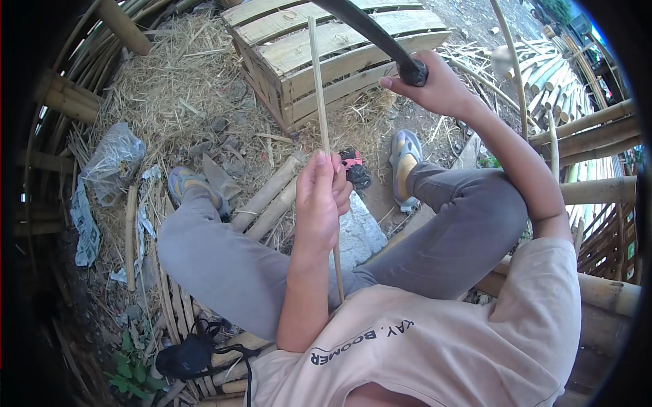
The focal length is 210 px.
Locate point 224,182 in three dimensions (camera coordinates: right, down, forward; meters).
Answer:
(-0.357, -0.092, 0.628)

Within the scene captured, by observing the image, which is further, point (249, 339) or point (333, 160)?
point (249, 339)

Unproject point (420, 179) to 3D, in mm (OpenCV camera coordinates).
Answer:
(236, -81, 517)

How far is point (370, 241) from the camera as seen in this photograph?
0.59m

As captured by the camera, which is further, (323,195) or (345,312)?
(345,312)

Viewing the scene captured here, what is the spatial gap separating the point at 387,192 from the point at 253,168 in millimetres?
473

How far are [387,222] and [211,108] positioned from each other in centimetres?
79.3

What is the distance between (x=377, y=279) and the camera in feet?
1.50

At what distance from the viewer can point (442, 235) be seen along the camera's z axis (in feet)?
1.01

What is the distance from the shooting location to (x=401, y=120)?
0.75 meters

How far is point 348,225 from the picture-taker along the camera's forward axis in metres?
0.59

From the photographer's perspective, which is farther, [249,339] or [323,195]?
[249,339]

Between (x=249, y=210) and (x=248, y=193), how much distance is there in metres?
0.09

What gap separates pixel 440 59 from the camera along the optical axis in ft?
0.59

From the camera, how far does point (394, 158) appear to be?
0.69 m

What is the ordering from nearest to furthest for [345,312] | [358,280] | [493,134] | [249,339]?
[493,134], [345,312], [358,280], [249,339]

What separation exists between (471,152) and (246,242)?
0.92 m

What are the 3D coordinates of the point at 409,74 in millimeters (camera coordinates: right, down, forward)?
(91, -159, 196)

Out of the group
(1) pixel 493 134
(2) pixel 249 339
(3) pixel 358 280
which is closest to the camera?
(1) pixel 493 134

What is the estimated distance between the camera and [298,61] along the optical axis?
13.04 inches

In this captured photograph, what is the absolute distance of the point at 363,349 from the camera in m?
0.21

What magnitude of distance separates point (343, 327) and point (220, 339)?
2.041ft

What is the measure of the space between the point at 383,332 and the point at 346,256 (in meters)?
0.35
